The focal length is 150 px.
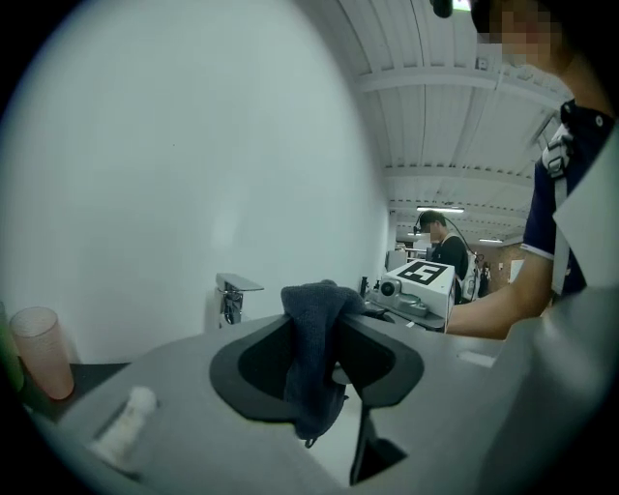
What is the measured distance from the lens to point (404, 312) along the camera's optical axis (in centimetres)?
13.8

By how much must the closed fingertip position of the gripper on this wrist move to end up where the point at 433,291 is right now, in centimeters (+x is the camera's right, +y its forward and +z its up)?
(12.1, 1.3, 0.5)

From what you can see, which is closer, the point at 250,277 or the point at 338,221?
the point at 250,277

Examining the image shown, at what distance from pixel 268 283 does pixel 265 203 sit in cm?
21.3

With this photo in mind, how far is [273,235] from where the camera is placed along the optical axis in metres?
0.387

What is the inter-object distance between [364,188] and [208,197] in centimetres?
128.0

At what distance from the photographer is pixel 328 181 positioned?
0.630 meters

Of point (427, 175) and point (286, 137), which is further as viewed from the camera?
point (427, 175)

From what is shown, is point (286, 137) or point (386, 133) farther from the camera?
point (386, 133)

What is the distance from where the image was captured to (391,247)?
4.348 metres

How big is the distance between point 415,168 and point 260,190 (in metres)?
3.073

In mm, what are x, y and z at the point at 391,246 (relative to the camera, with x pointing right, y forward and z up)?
(2607, 4354, -18)

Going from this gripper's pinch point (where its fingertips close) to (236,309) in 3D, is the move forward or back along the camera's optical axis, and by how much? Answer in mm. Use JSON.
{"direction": "forward", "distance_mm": 101}

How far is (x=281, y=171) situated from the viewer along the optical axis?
389mm

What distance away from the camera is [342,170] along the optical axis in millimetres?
771

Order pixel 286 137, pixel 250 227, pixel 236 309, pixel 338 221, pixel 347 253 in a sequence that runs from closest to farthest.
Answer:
pixel 236 309 < pixel 250 227 < pixel 286 137 < pixel 338 221 < pixel 347 253

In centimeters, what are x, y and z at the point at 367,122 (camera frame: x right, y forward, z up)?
(66.5, 134.6, 144.8)

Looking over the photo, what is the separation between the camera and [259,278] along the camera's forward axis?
356mm

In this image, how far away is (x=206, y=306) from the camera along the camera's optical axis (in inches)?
9.49

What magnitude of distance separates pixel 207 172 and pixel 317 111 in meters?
0.587

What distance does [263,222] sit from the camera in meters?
0.355

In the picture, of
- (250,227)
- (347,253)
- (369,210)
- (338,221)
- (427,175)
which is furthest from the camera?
(427,175)

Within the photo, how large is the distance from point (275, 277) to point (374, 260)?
6.461 ft

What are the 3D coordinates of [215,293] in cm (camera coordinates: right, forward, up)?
(-15.8, 21.2, -8.0)

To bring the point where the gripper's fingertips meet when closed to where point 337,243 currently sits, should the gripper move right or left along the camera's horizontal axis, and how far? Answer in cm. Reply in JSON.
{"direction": "right", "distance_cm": 13.4}

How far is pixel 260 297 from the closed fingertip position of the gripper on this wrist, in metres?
0.298

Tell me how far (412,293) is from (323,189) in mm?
545
